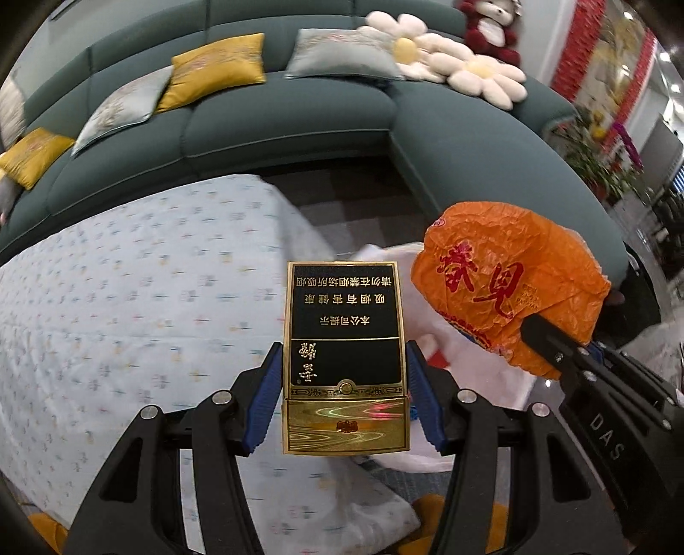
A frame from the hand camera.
Q1. how far away is the spot at (531, 89) from the camera in this shot
Give it in centimeters. Roughly is fine. Say it as you would aloud.
A1. eighty centimetres

Q2. How far do you reckon the pale patterned cloth at (127, 299) is from the wrapper at (508, 290)? Give it in centimeters. Roughly is fine. Say it as you would aloud.
A2. forty-one centimetres

Q3. Tell me the distance from the camera to the wrapper at (508, 290). Give it in centimeters. Roughly is fine. Say it as you would aloud.
A3. fourteen centimetres

Q4. What's the distance from my viewpoint to the pale patterned cloth at (127, 299)? Give it in centimeters. Roughly is fine. Say it as you would aloud.
A4. twenty-seven centimetres

